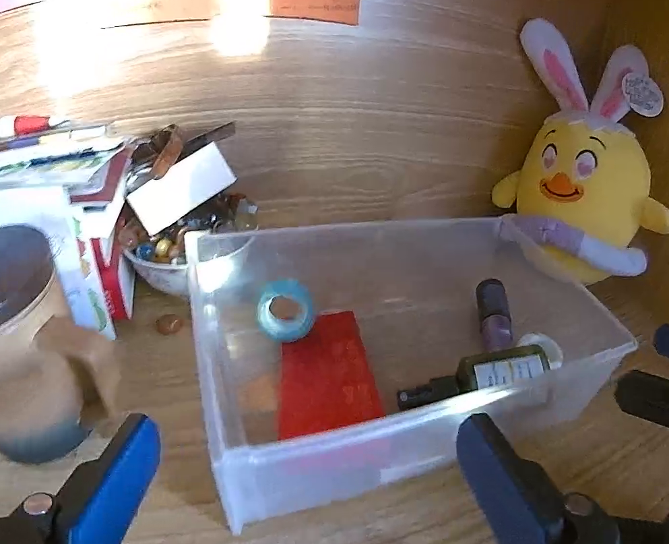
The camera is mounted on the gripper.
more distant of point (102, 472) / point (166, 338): point (166, 338)
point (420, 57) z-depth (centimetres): 34.6
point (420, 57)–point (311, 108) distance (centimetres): 11.6
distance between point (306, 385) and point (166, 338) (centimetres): 12.1
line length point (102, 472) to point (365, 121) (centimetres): 35.6
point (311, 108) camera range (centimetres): 34.4
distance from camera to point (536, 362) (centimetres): 22.0
